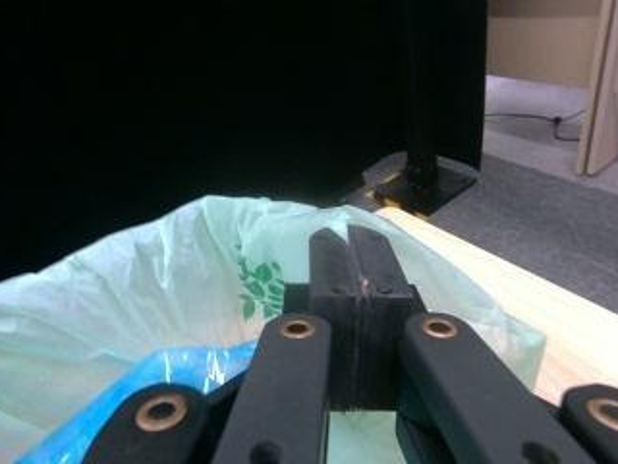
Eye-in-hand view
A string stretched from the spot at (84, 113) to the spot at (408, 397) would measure one hundred one centimetres.
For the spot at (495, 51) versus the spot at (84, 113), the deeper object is the spot at (495, 51).
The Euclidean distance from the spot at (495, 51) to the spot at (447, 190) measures fifty-eight centimetres.
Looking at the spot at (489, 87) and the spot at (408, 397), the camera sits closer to the spot at (408, 397).
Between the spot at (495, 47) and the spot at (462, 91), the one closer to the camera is the spot at (462, 91).
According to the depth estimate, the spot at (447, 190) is one hundred sixty-six centimetres from the camera.
